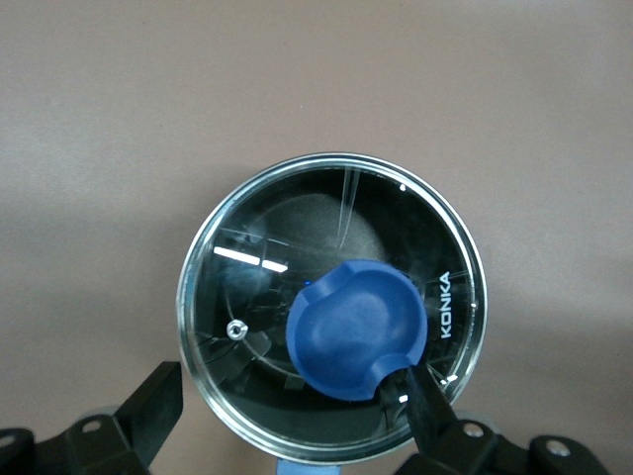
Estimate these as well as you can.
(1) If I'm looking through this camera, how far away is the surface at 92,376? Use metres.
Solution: Somewhere near 0.278 m.
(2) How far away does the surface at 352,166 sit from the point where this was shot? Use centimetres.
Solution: Roughly 22.2 cm.
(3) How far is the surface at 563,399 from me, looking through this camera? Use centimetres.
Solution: Depth: 31.9 cm.
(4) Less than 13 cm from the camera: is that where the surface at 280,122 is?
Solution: no
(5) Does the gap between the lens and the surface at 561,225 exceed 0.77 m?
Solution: no
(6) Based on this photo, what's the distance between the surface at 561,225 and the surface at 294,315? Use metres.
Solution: Best guess: 0.268 m.
